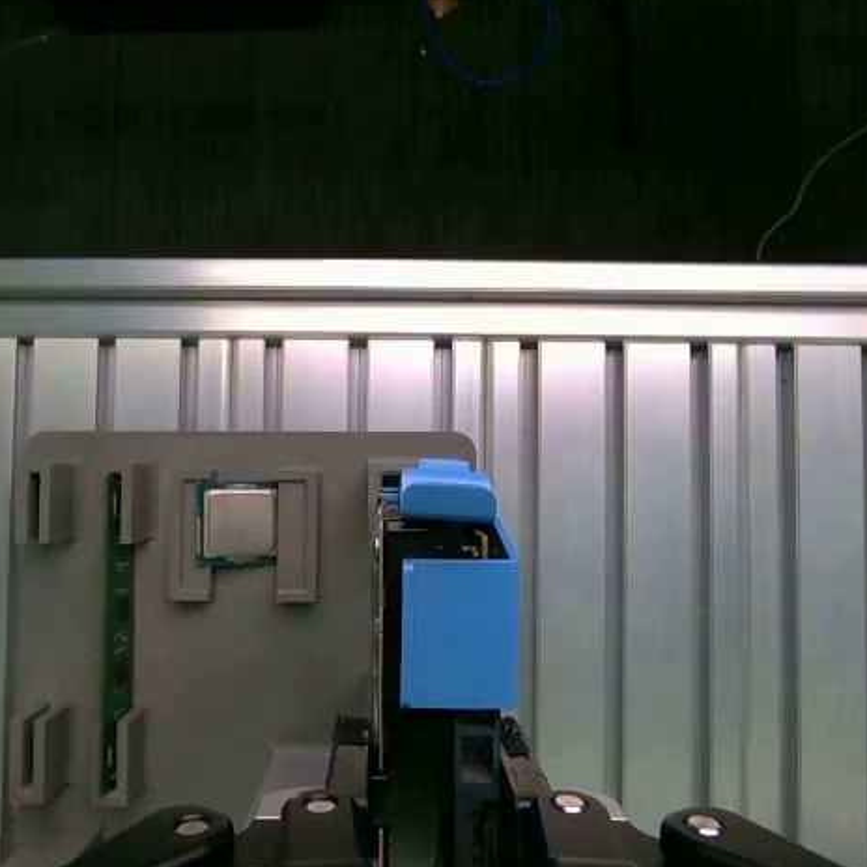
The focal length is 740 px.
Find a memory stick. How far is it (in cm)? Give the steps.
Position in the image: (118, 632)
Endpoints: (115, 787), (122, 479)
Span in the image = √((122 - 115)² + (787 - 479)²) = 308 px
Real span ≈ 13.3 cm
Distance = focal length · real span / span in the image = 740 · 13.3 / 308 = 32.0 cm
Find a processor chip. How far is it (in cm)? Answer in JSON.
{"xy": [238, 525], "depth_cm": 32.4}
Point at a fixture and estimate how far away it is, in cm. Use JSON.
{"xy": [217, 724], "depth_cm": 33.0}
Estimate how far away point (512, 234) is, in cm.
116.4
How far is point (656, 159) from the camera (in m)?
1.169
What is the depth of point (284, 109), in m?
1.178
